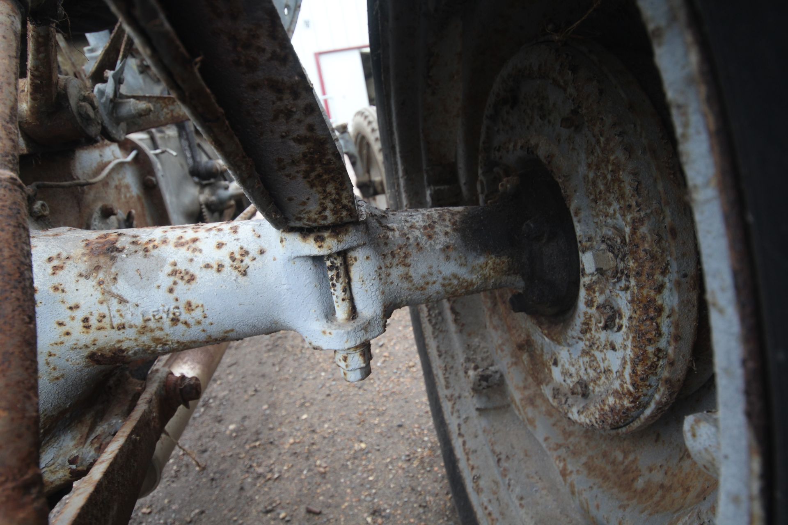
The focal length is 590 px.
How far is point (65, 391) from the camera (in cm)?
61.0
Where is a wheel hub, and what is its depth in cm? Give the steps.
Pixel: (611, 231)
Endpoints: (564, 46), (640, 423)
Apparent size = sqrt((640 - 564)^2 + (423 - 46)^2) = 385 px
Actual size ≈ 37.0 cm
Distance from the camera = focal length * actual size / apparent size = 590 * 37.0 / 385 = 56.7 cm
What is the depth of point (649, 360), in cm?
54.1
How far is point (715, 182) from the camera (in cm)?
28.0
